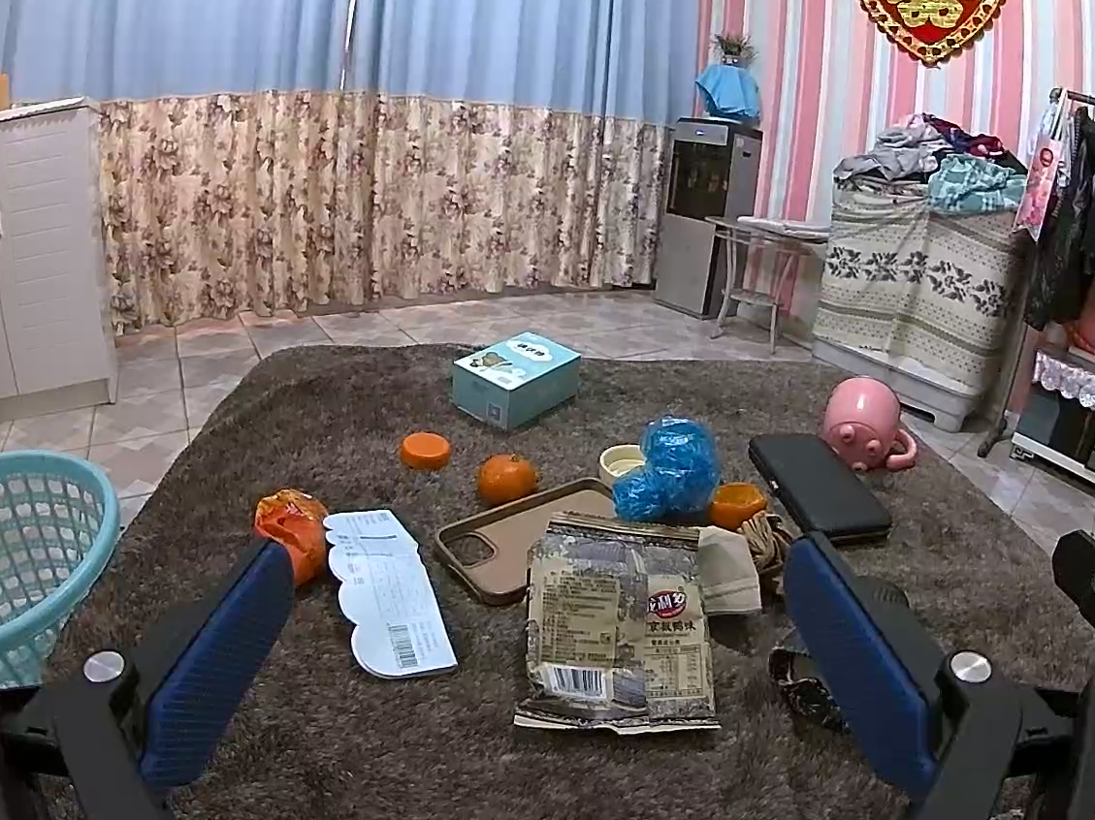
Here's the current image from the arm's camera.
farther from camera: the beige tissue or the orange lid?
The orange lid

depth from camera for the flattened snack wrapper located at (619, 621)
I need it in centimeters.
28.6cm

Tell which is farther away: the orange crumpled wrapper located at (289, 524) or the brown shaggy table cover.
The orange crumpled wrapper

Next: the brown phone case or the black wallet, which is closer to the camera?
The brown phone case

